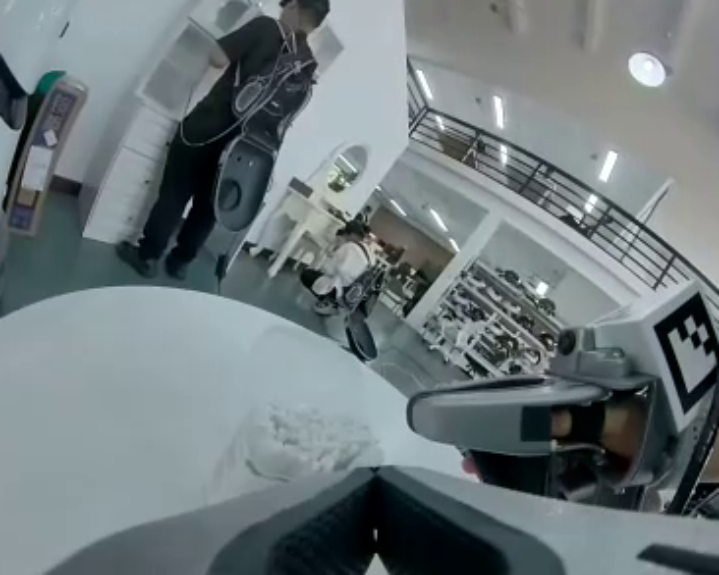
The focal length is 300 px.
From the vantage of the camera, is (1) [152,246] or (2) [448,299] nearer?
(1) [152,246]

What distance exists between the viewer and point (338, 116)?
267.0 cm

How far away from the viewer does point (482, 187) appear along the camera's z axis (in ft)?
15.94

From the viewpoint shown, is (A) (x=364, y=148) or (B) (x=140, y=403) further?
(A) (x=364, y=148)

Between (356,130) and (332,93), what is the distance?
0.55 meters

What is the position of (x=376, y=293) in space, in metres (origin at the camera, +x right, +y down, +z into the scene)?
(0.154, 0.052, 2.745)

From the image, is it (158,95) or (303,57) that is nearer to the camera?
(303,57)

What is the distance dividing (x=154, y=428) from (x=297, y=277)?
3171 mm

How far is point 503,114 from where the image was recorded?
622.8 centimetres

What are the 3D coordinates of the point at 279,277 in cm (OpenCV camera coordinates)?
(-78.5, -10.5, 290.1)

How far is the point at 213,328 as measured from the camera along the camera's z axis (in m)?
0.28

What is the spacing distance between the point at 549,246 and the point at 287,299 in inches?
161.44

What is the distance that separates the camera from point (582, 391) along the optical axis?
124 mm

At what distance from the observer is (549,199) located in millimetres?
4536

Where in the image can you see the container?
(301,444)

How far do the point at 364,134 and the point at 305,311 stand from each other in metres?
1.98

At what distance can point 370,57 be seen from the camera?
7.945 feet

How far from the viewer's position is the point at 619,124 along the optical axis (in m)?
4.27
